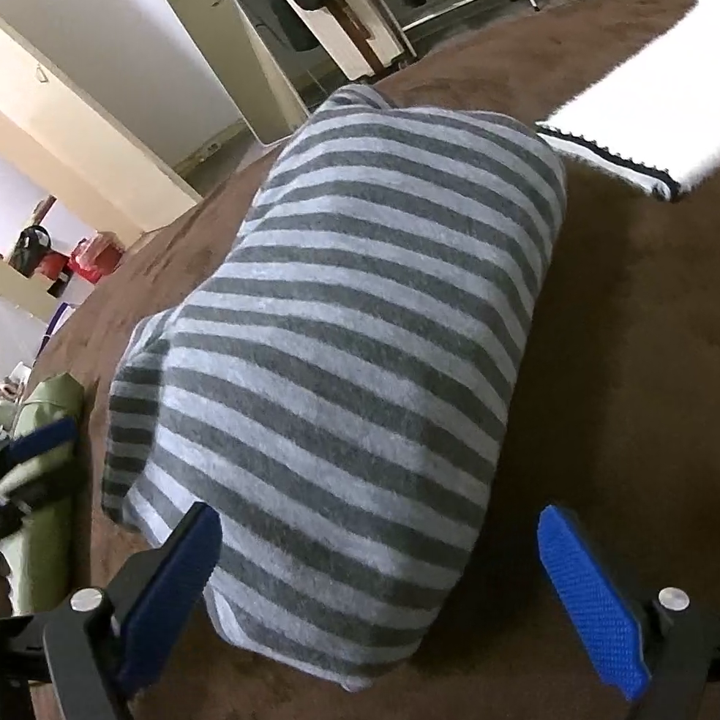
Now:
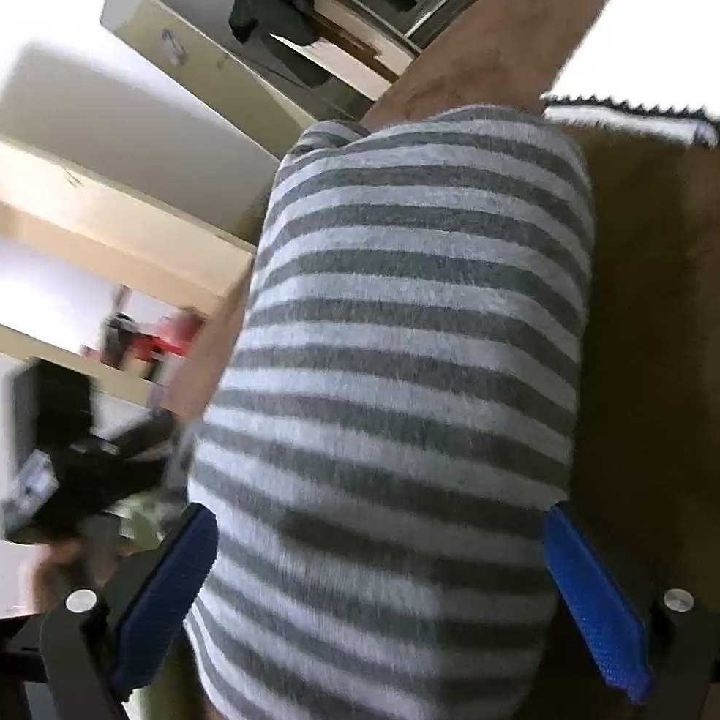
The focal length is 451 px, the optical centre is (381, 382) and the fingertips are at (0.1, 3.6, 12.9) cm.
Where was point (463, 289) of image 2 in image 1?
[467, 238]
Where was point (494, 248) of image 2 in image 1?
[494, 217]
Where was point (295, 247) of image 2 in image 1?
[330, 173]
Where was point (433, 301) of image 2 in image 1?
[443, 240]
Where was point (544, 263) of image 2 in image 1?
[525, 238]
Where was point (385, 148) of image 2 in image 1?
[424, 122]
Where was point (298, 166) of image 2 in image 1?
[341, 113]
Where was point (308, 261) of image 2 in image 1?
[344, 186]
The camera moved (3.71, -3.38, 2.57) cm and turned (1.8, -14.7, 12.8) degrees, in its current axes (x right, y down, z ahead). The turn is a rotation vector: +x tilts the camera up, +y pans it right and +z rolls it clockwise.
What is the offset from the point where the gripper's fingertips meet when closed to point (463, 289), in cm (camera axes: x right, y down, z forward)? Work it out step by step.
Same point in image 1: (467, 238)
Lens distortion: small
With the camera's turn undone = (467, 238) rotated by (-1.8, 14.7, -12.8) degrees = (557, 213)
Shift in x = 557 - 463 = 94 px
Pixels from centre = 557 - 381 = 176 px
Depth = (focal length * move right - pixels from centre * move ahead) / shift = (451 * 3.71 - 176 * 2.57) / 94 = (1673.21 - 452.32) / 94 = 1220.89 / 94 = 13.0 cm
Right of the camera = (x - centre x) * depth / focal length = (463 - 381) * 13.0 / 451 = 2.4 cm
Down from the camera = (y - centre y) * depth / focal length = (289 - 382) * 13.0 / 451 = -2.7 cm
From the fingertips = (right, down, depth) - fingertips = (2.4, -2.7, 13.0) - (0.1, 3.6, 12.9) = (2.3, -6.3, 0.1) cm
Is that point where the fingertips would close? no
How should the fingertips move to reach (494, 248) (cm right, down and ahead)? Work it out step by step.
Same point in image 1: (494, 217)
Lens distortion: small
With the camera's turn undone = (494, 217) rotated by (-1.8, 14.7, -12.8) degrees = (582, 182)
Shift in x = 582 - 494 = 88 px
Pixels from centre = 582 - 381 = 201 px
Depth = (focal length * move right - pixels from centre * move ahead) / shift = (451 * 3.71 - 201 * 2.57) / 88 = (1673.21 - 516.57) / 88 = 1156.64 / 88 = 13.1 cm
Right of the camera ~ 3.5 cm
Down from the camera ~ -4.1 cm
From the fingertips = (right, down, depth) - fingertips = (3.5, -4.1, 13.1) - (0.1, 3.6, 12.9) = (3.4, -7.7, 0.2) cm
Is that point where the fingertips would close? no
